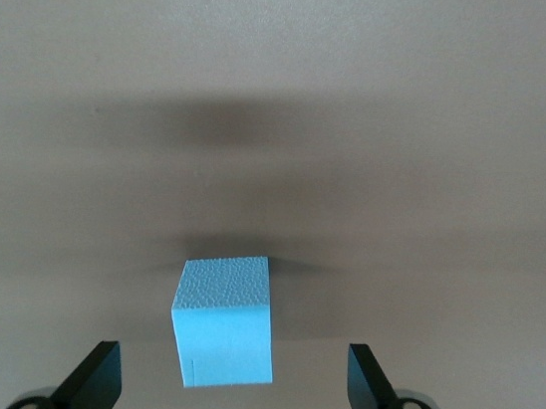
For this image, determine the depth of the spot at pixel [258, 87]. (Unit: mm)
I'd say 237 mm.
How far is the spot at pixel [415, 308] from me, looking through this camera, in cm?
Somewhere near 30.6 cm.
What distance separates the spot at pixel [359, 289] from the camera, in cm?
Somewhere near 29.7 cm.
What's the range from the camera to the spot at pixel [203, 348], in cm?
23.3 cm or so.
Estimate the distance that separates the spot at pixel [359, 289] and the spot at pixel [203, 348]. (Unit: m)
Best guess: 0.127 m.
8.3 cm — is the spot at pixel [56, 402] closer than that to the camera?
no
